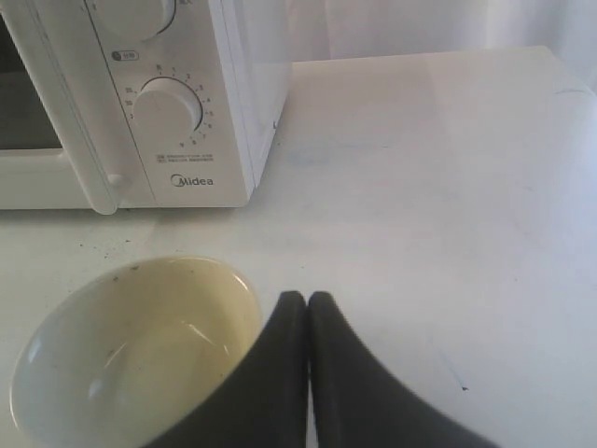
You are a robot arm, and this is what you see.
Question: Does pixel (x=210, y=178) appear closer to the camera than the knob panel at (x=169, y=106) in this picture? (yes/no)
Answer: no

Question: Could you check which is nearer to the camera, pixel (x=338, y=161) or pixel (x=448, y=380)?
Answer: pixel (x=448, y=380)

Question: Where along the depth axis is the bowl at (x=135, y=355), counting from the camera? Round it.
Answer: 29 centimeters

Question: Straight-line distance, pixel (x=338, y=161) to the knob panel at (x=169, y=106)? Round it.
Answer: 20 centimeters

